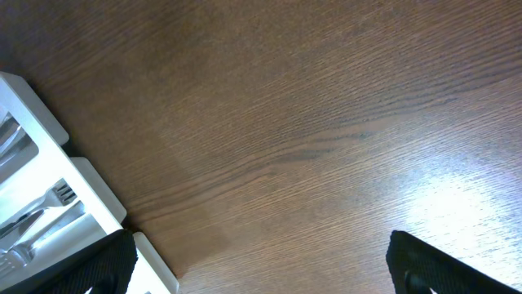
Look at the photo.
The lateral shift required before the jaws line up with the fork at (19,256) is 304 mm left.
The forward distance from the fingertips along the approach axis to the fork at (19,256) is 170 mm.
As shown by the wrist cam, the gripper reaches the fork at (19,256) in aim by moving down.
